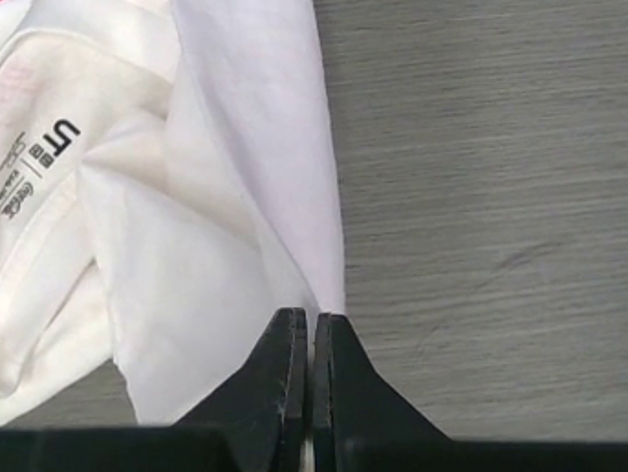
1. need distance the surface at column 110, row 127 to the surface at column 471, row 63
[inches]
around 6.1 in
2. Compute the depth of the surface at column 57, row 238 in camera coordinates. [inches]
around 11.5 in
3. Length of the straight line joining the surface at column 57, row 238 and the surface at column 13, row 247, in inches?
around 0.8 in
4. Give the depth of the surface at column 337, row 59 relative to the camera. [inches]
around 12.3 in
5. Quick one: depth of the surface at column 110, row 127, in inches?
around 11.5 in
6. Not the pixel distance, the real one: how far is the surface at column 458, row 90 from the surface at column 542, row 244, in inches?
around 3.0 in
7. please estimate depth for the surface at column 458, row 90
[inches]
around 12.2 in
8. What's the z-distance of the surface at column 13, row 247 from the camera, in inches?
around 11.7 in
